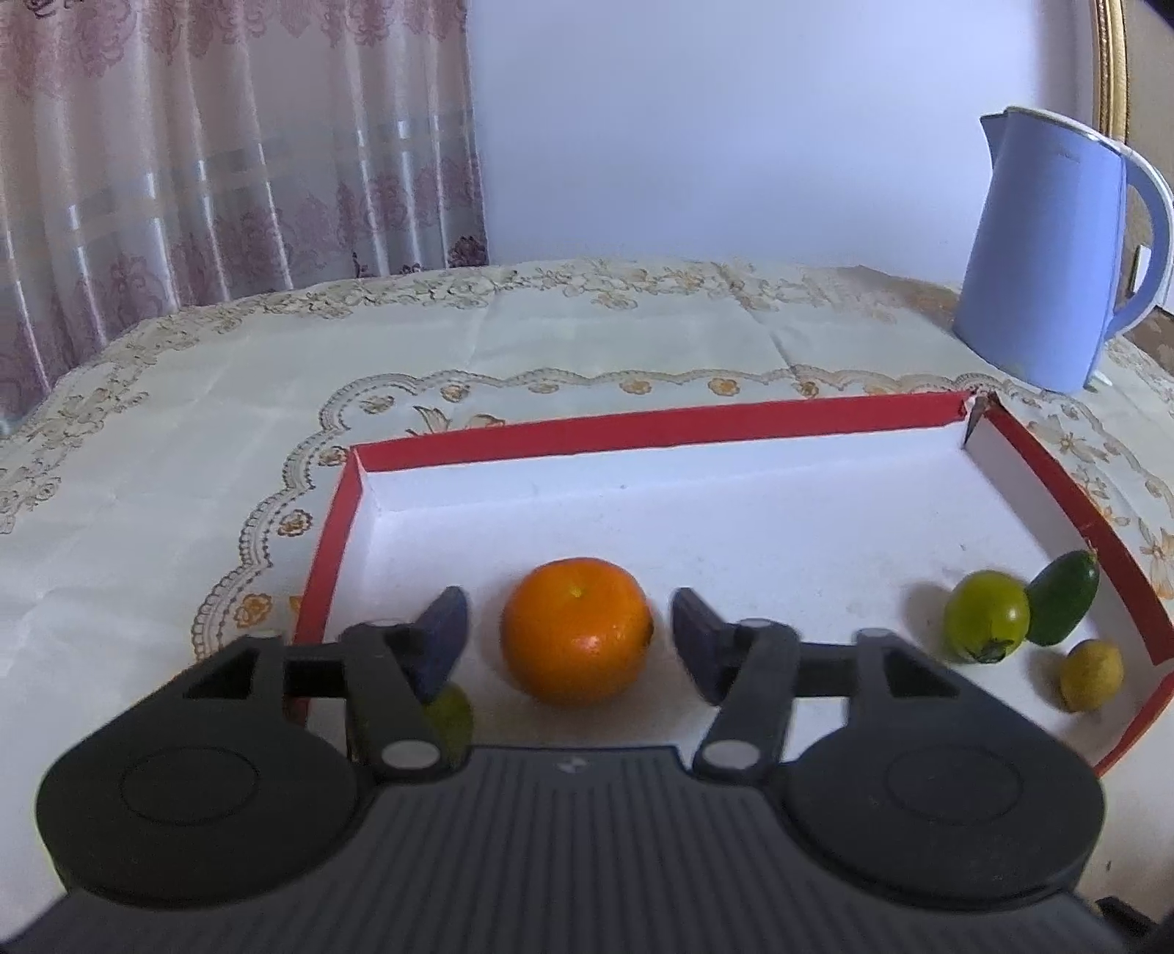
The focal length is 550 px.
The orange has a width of 0.043 m.
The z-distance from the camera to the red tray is 0.223 m.
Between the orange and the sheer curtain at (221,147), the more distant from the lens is the sheer curtain.
